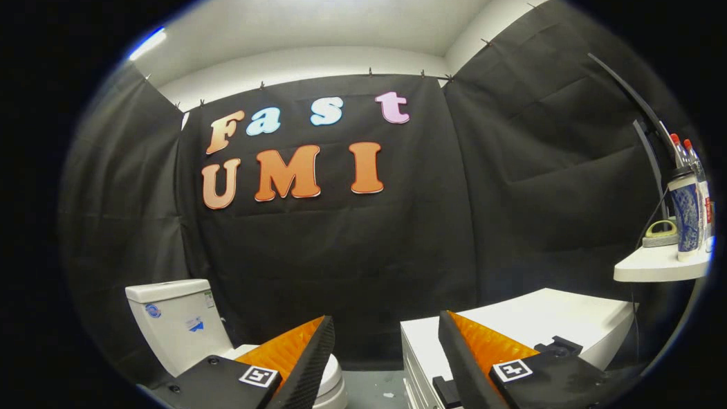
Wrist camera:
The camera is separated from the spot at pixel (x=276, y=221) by 122 centimetres.
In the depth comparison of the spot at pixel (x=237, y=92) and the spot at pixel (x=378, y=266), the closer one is the spot at pixel (x=378, y=266).
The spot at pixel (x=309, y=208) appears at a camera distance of 123 centimetres.
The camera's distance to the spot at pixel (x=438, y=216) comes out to 120 centimetres.
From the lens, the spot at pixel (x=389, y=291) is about 112 centimetres away.
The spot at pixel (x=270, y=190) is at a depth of 125 centimetres.
